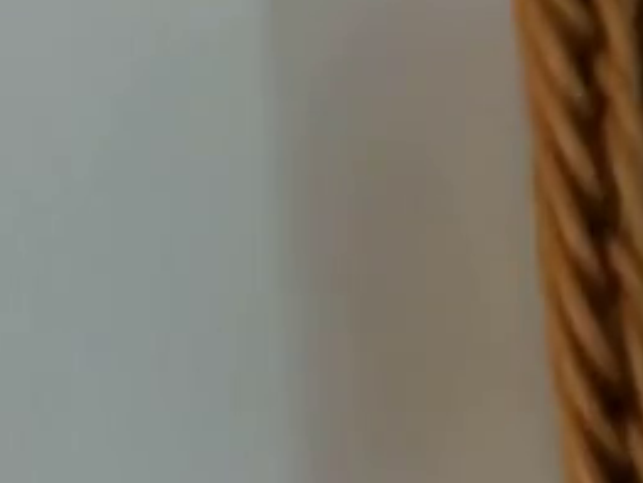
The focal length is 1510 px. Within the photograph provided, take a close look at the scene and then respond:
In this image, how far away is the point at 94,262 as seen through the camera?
25.6 centimetres

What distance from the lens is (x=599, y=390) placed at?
0.20 m

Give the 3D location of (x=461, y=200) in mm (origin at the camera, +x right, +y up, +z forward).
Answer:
(25, 7, 270)

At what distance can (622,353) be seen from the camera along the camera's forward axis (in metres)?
0.20

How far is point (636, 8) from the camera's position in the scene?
0.885 feet

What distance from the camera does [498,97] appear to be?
27.6cm

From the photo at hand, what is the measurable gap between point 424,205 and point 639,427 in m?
0.08

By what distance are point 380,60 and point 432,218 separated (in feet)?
0.10

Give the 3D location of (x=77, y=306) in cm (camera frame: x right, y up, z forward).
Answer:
(-4.1, -1.1, 25.4)

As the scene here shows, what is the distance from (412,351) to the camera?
10.32 inches

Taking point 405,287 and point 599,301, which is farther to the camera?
point 405,287

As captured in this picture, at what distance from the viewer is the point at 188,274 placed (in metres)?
0.26

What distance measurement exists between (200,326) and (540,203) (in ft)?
0.24

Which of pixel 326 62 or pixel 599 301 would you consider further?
pixel 326 62

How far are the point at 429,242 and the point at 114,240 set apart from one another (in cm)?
5.5

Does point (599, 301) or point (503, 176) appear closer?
point (599, 301)

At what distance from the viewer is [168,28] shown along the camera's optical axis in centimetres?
26.9

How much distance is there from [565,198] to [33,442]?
0.10 meters

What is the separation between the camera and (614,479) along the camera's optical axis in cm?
19.4

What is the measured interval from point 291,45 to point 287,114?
13mm

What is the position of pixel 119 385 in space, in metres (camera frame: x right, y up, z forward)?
(-0.034, -0.024, 0.251)
